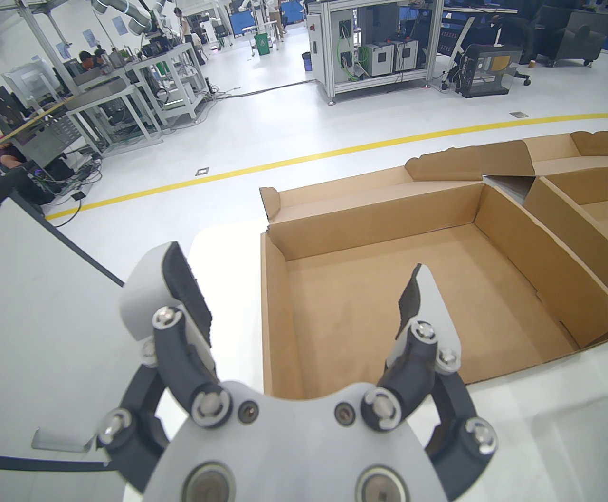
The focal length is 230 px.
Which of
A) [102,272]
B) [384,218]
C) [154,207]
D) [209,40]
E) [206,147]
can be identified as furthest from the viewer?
[209,40]

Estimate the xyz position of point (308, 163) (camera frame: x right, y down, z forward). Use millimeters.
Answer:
(104, -797, 1991)

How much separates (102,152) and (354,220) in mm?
4437

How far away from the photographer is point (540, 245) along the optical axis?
0.24 metres

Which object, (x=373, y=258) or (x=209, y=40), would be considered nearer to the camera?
(x=373, y=258)

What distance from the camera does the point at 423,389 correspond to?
0.213 ft

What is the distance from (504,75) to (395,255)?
12.188ft

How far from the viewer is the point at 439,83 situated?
2.65 m

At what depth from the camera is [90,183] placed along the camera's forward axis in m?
2.67

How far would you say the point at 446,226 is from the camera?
1.115 ft

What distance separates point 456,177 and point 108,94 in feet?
13.24

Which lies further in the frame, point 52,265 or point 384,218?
point 52,265

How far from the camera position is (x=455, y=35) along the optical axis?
225.8cm

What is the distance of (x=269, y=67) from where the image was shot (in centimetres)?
439.0

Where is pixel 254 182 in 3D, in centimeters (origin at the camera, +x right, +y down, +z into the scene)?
(-35.8, -60.8, 193.7)

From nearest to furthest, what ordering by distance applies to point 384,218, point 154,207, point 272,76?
point 384,218, point 154,207, point 272,76

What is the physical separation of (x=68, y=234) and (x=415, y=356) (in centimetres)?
291.5

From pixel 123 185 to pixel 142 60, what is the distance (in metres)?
1.79

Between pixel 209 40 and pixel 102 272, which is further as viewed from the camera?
pixel 209 40

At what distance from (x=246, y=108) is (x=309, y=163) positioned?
80.60 inches

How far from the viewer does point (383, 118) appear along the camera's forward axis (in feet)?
7.61

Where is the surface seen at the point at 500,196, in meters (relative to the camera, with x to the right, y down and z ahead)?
(0.266, -0.075, 0.281)

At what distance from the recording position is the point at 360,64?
8.631ft
